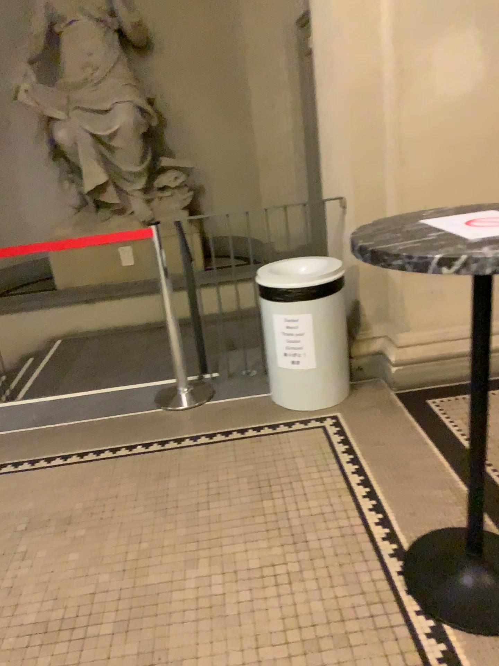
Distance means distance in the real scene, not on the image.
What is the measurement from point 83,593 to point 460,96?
2.62 metres

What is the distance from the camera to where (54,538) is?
2.14 meters

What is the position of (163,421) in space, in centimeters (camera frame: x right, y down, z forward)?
(-46, 52, 296)

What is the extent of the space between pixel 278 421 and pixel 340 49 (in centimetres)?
186

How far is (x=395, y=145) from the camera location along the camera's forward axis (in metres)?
2.69

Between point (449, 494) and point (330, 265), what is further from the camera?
point (330, 265)

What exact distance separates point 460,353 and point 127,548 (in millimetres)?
1935

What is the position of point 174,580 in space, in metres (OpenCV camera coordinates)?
(-0.25, 0.86, 1.86)

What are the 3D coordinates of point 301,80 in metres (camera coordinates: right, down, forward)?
(0.46, -2.11, 4.72)

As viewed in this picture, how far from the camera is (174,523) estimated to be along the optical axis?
2137mm

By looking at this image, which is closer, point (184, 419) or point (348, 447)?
point (348, 447)

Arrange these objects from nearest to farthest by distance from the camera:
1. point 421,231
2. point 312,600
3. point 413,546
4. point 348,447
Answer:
point 421,231
point 312,600
point 413,546
point 348,447

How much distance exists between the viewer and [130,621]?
5.65 feet

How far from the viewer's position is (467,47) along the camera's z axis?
2508 millimetres

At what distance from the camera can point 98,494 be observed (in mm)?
2379

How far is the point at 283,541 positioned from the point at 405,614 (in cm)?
49

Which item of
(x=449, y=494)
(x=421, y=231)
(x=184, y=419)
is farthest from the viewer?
(x=184, y=419)

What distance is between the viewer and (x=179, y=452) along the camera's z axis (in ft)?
8.65

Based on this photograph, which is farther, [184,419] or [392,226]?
[184,419]

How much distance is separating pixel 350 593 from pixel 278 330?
133 centimetres

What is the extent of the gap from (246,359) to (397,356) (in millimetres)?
993

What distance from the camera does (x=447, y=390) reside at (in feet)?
9.47

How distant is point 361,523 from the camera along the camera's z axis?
6.59 ft
